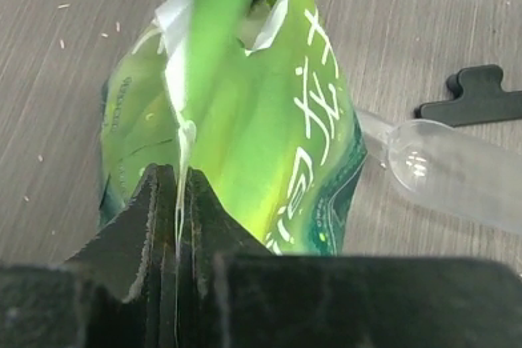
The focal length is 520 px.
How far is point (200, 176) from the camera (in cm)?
13.3
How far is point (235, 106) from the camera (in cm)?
18.4
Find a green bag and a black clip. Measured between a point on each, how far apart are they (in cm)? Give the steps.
Green bag: pixel (229, 86), depth ≈ 18.2 cm
Black clip: pixel (481, 102), depth ≈ 40.5 cm
Gap in the image plane ≈ 21.5 cm
Depth gap = 40.5 - 18.2 = 22.3 cm
Total distance = sqrt(gap in the image plane^2 + depth gap^2) = sqrt(21.5^2 + 22.3^2) = 31.0 cm
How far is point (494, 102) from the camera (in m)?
0.405
